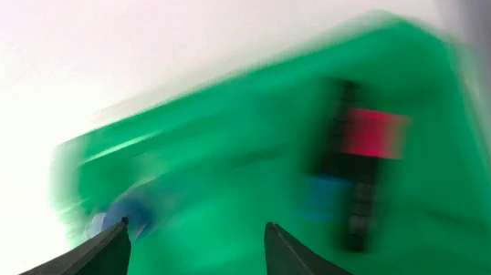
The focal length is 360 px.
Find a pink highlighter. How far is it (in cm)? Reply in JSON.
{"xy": [372, 130], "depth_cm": 25.9}
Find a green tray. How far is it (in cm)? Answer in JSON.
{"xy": [233, 144], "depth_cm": 27.8}
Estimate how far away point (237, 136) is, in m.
0.277
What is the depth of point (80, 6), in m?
0.278
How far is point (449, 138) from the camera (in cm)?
21.4
